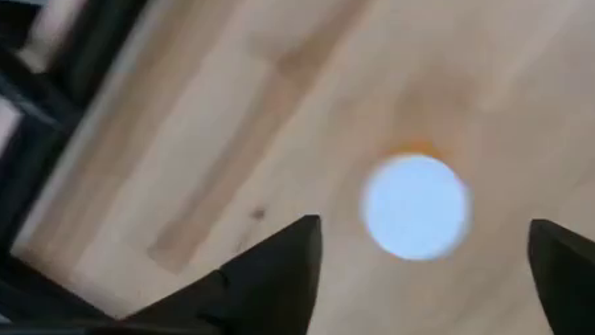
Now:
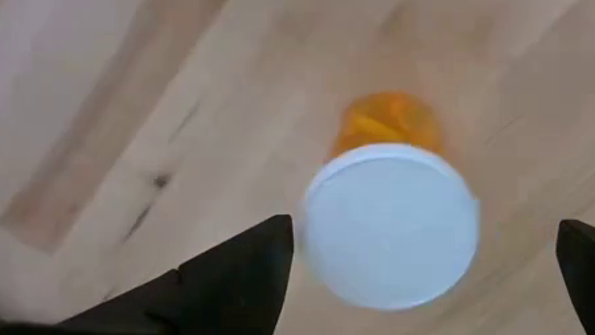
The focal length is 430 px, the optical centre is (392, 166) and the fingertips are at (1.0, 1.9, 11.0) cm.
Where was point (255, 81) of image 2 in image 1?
[324, 141]
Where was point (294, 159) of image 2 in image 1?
[348, 195]
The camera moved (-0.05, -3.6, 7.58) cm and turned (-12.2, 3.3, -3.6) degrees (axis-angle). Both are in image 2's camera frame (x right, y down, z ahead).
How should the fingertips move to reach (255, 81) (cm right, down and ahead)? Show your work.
In image 1: (324, 141)
Lens distortion: small
Without the rotation = (324, 141) rotated by (12.2, -3.3, 3.6) degrees = (300, 40)
Shift in x = 300 − 255 = 45 px
Pixels from centre = 300 − 392 = -92 px
Depth = (focal length × move right − pixels from centre × move ahead) ÷ shift = (430 × (-0.05) − (-92) × 7.58) ÷ 45 = (-21.5 − (-697.36)) ÷ 45 = 675.86 ÷ 45 = 15.0 cm
Right of the camera = (x − centre x) × depth ÷ focal length = (255 − 392) × 15.0 ÷ 430 = -4.8 cm
Down from the camera = (y − centre y) × depth ÷ focal length = (81 − 166) × 15.0 ÷ 430 = -3.0 cm
From the fingertips = (right, down, depth) − fingertips = (-4.8, -3.0, 15.0) − (1.0, 1.9, 11.0) = (-5.8, -4.9, 4.0) cm
Between the fingers? no
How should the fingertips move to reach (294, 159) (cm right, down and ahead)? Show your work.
In image 1: (348, 195)
Lens distortion: small
Without the rotation = (348, 195) rotated by (12.2, -3.3, 3.6) degrees = (323, 99)
Shift in y = 99 − 159 = -60 px
Pixels from centre = 99 − 166 = -67 px
Depth = (focal length × move down − pixels from centre × move ahead) ÷ shift = (430 × (-3.6) − (-67) × 7.58) ÷ (-60) = (-1548 − (-507.86)) ÷ (-60) = -1040.14 ÷ (-60) = 17.3 cm
Right of the camera = (x − centre x) × depth ÷ focal length = (294 − 392) × 17.3 ÷ 430 = -3.9 cm
Down from the camera = (y − centre y) × depth ÷ focal length = (159 − 166) × 17.3 ÷ 430 = -0.3 cm
From the fingertips = (right, down, depth) − fingertips = (-3.9, -0.3, 17.3) − (1.0, 1.9, 11.0) = (-4.9, -2.2, 6.3) cm
Between the fingers? no
